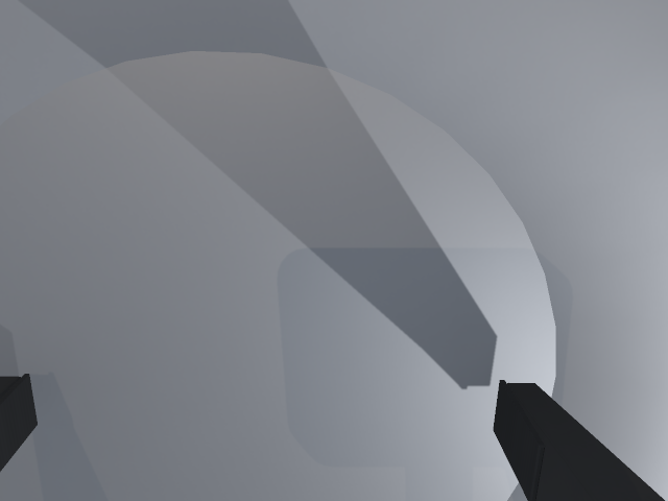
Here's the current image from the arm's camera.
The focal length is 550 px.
### Depth estimate for the surface at column 462, row 159, please. (Unit: centimeters) Answer in a sentence.
It's about 11.1 centimetres away.

### Under 5 centimetres from the camera, the plate at column 320, row 238? True or false?
False.

### From where the camera stands, is the surface at column 123, row 488 or the surface at column 44, row 69 closer? Answer in a sentence.
Pretty sure it's the surface at column 44, row 69.

### Looking at this photo, what's the depth of the surface at column 483, row 362 in centimeters? Tell me briefly.
12.6 centimetres or so.

### What's the distance from my viewpoint to the surface at column 491, row 326 in centimeters? Tell me briefly.
Around 12.3 centimetres.

### depth of the surface at column 526, row 277
(Unit: centimeters) Tell me briefly.
11.9 centimetres.

### The plate at column 320, row 238 from the surface at column 44, row 69, distance in centimeters? Answer in a sentence.
They're about 6.2 centimetres apart.

### Would you say the surface at column 126, row 299 lies more than 6.7 centimetres from where the camera is? True or false?
True.

